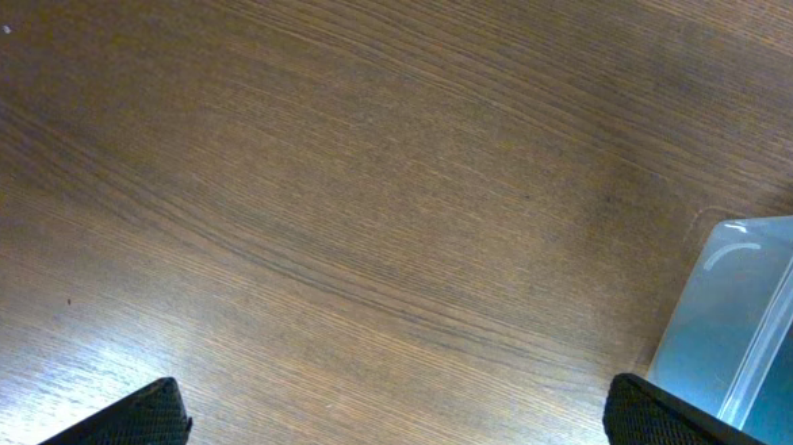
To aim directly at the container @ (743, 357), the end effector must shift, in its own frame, down.
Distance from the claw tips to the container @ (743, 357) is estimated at 7.9 in.
